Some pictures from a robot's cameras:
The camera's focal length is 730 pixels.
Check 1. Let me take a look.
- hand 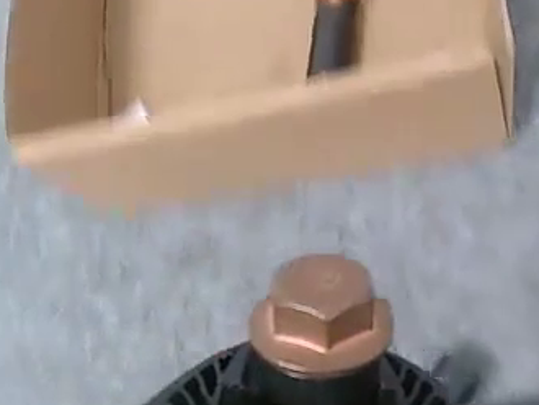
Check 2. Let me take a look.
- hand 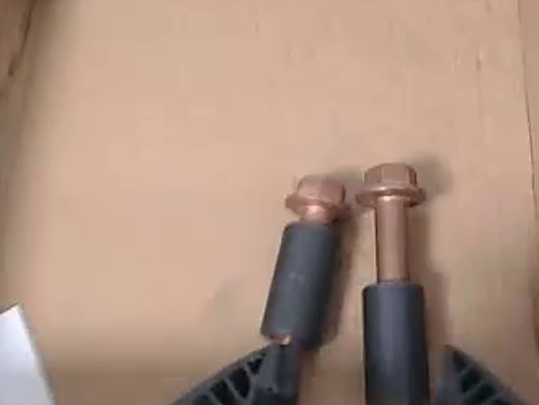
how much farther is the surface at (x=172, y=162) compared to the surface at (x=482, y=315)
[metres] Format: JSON {"estimate_m": 0.047}
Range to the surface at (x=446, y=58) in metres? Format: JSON {"estimate_m": 0.241}
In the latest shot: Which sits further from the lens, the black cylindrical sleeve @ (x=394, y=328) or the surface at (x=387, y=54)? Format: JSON {"estimate": "surface at (x=387, y=54)"}
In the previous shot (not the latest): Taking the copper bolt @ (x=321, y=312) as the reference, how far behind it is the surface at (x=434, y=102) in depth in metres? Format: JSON {"estimate_m": 0.151}
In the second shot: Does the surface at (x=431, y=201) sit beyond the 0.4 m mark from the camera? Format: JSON {"estimate": false}
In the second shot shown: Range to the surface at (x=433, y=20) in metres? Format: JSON {"estimate_m": 0.247}
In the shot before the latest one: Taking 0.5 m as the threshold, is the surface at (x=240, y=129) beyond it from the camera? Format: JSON {"estimate": false}
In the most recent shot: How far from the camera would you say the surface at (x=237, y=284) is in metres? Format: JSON {"estimate_m": 0.229}
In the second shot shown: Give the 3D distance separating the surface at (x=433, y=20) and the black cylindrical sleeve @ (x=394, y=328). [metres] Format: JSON {"estimate_m": 0.109}
